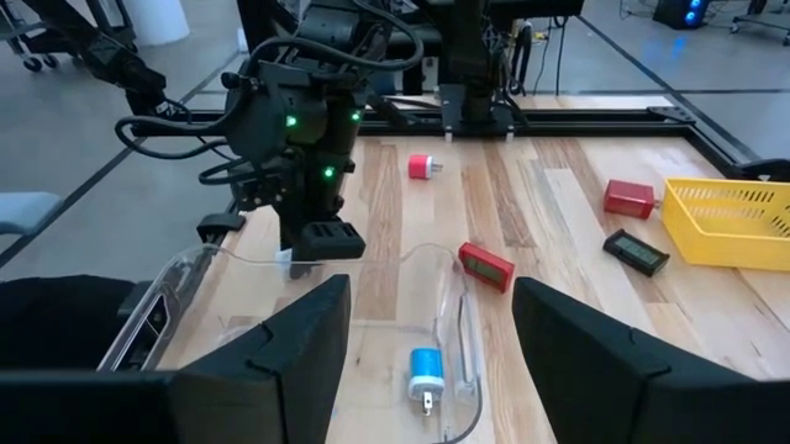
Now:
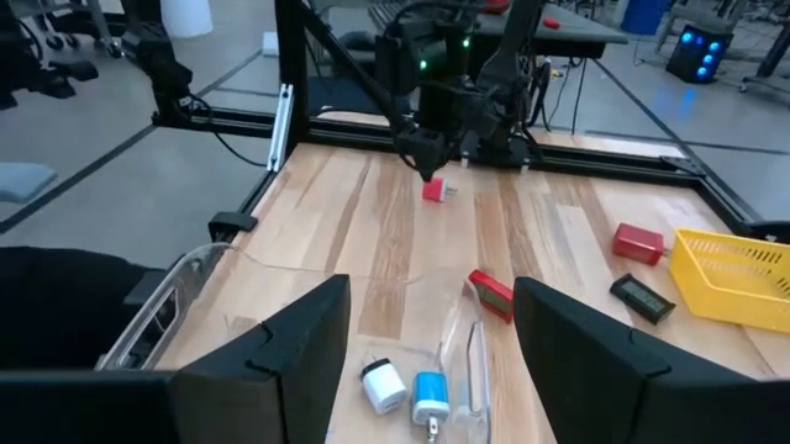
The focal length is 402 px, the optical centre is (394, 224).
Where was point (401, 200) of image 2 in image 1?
[388, 182]
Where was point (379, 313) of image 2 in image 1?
[373, 297]
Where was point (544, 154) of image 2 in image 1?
[529, 119]
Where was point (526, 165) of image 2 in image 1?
[511, 133]
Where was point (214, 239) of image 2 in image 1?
[204, 243]
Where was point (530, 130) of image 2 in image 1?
[513, 96]
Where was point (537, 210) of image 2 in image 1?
[525, 176]
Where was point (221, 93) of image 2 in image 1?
[205, 96]
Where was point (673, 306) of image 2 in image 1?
[667, 257]
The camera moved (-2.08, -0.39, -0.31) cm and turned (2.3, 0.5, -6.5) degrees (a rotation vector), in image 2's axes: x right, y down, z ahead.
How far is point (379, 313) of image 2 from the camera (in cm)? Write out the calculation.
Same point in image 1: (373, 297)
Lens distortion: small
Without the rotation = (373, 297) rotated by (-2.3, -0.5, 6.5) degrees = (360, 311)
Shift in x = 360 - 379 = -19 px
Pixels from centre = 360 - 394 = -34 px
Depth = (focal length * move right - pixels from centre * move ahead) / shift = (402 * (-2.08) - (-34) * (-0.31)) / (-19) = (-836.16 - 10.54) / (-19) = -846.7 / (-19) = 44.6 cm
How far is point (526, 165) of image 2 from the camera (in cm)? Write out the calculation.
Same point in image 1: (511, 133)
Lens distortion: small
Without the rotation = (511, 133) rotated by (-2.3, -0.5, 6.5) degrees = (515, 163)
Shift in x = 515 - 526 = -11 px
Pixels from centre = 515 - 394 = 121 px
Depth = (focal length * move right - pixels from centre * move ahead) / shift = (402 * (-2.08) - 121 * (-0.31)) / (-11) = (-836.16 - (-37.51)) / (-11) = -798.65 / (-11) = 72.6 cm
